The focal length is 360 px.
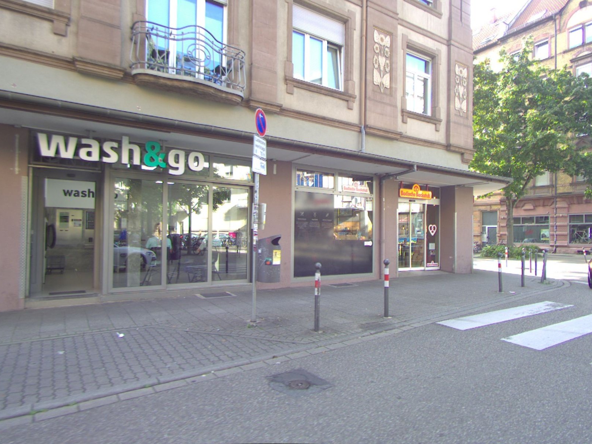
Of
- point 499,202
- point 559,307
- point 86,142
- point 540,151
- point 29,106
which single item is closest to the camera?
point 29,106

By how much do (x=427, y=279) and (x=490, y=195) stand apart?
28.8 metres

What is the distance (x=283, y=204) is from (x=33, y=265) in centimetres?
529

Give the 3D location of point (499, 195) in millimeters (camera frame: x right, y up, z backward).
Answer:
(18377, 2314, -34044)

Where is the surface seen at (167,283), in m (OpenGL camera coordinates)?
(-2.64, -1.22, -7.29)

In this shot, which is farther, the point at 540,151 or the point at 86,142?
the point at 540,151

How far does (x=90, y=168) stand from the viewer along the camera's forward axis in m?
6.52

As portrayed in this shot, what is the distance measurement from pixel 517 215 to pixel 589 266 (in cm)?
2491

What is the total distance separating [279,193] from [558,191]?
30059 mm

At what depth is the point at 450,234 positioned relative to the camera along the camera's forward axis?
12926mm

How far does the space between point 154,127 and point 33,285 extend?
3.67m

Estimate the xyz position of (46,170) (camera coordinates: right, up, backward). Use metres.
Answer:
(-4.78, 0.94, -6.74)

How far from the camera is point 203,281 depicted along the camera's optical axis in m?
7.76

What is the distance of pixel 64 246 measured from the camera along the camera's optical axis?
34.2ft

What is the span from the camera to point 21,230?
19.5 ft

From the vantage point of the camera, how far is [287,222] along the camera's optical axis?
892cm

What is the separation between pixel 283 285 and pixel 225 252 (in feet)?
11.5

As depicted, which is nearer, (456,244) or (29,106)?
(29,106)

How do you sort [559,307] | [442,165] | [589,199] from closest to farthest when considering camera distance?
[559,307] < [442,165] < [589,199]

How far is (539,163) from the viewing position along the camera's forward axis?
2714 centimetres

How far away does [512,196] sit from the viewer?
28422 millimetres

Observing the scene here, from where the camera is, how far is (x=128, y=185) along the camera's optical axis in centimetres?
714

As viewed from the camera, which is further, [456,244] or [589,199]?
[589,199]
